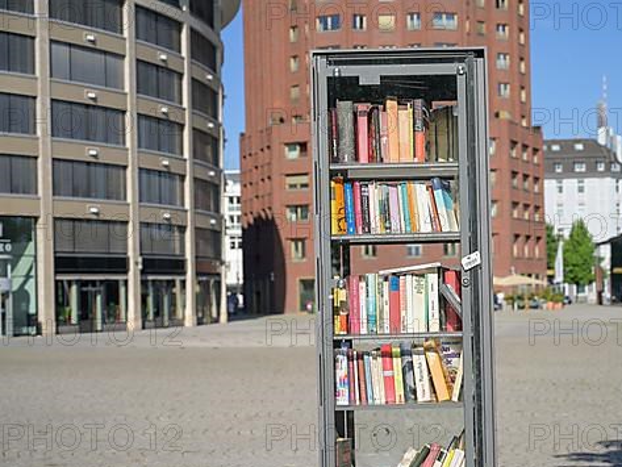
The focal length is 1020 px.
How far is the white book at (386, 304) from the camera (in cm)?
604.3
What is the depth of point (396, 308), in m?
6.04
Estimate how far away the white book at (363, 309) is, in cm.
604.7
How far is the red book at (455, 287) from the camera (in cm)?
614.8
